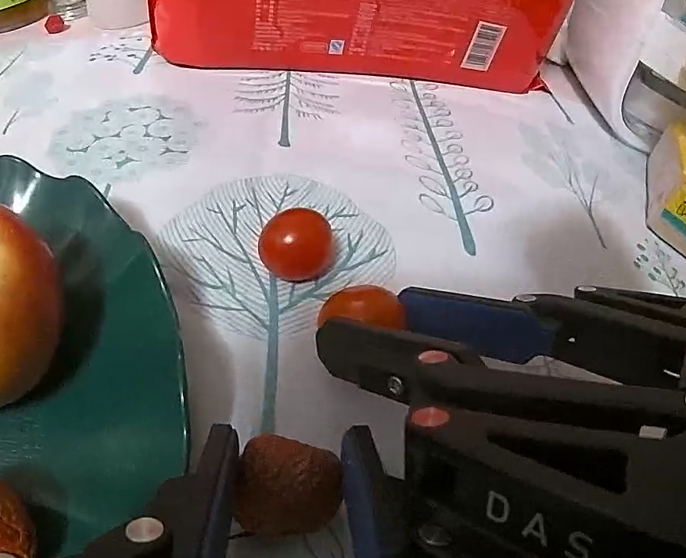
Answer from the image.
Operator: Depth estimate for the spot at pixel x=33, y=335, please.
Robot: Depth: 0.11 meters.
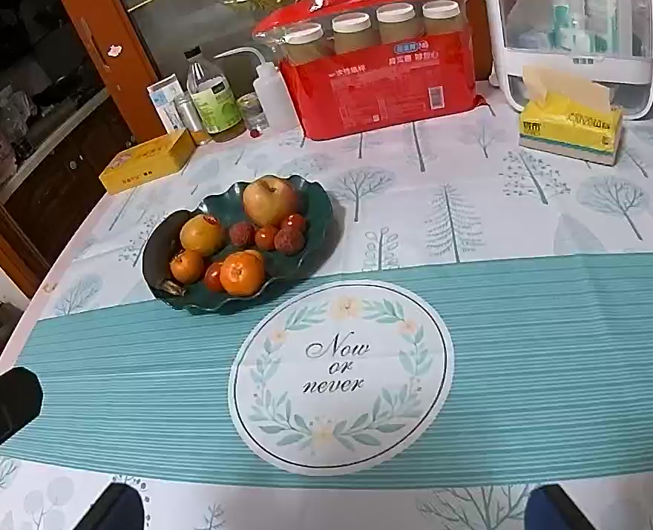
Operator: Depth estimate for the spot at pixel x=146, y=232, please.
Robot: Depth: 0.68 meters.
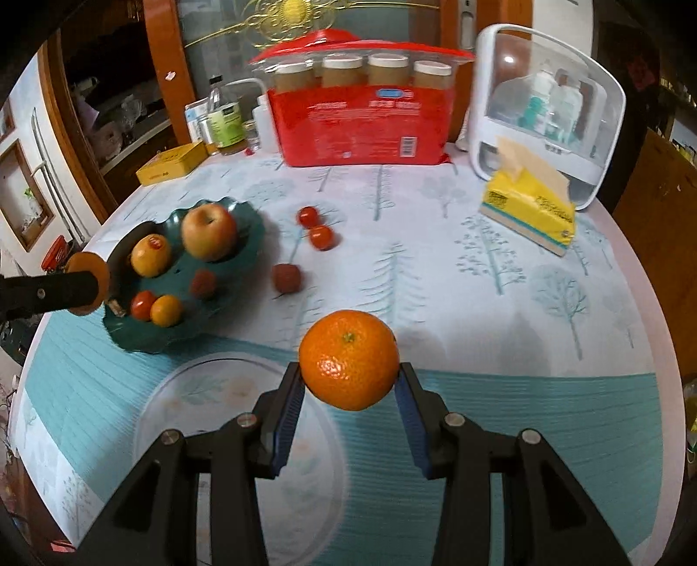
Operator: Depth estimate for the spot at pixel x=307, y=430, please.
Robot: Depth: 0.18 meters.
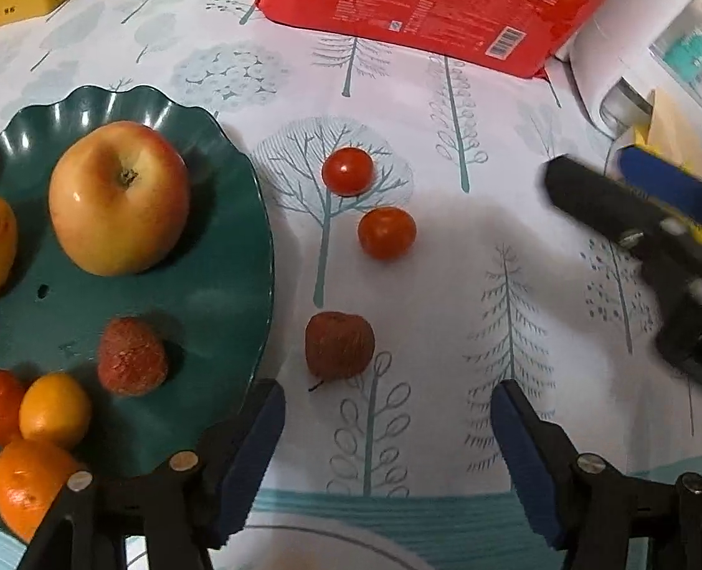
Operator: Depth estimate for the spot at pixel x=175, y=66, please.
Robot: Depth: 0.22 meters.
